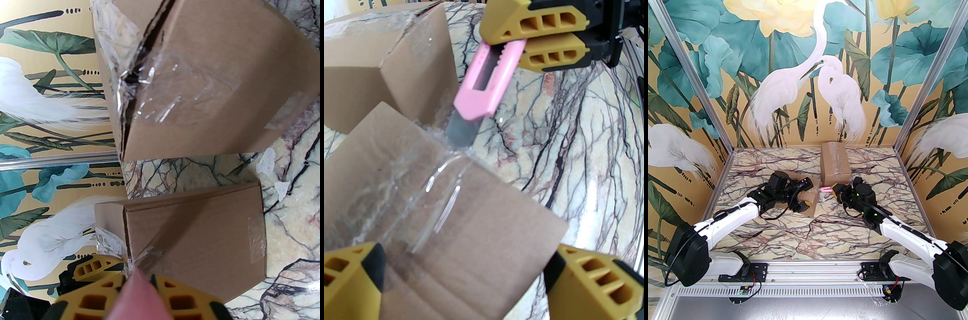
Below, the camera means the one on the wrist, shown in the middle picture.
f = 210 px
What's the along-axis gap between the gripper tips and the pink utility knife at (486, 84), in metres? Approx. 0.055 m.
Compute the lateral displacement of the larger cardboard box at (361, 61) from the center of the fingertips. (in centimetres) Left 7.7 cm.
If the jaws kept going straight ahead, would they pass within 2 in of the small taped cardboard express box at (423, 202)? Yes.
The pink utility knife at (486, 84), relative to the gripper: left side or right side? Right.
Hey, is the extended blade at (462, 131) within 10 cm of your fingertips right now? Yes.
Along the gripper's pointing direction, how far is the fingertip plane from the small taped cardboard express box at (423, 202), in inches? Approx. 0.6 in.
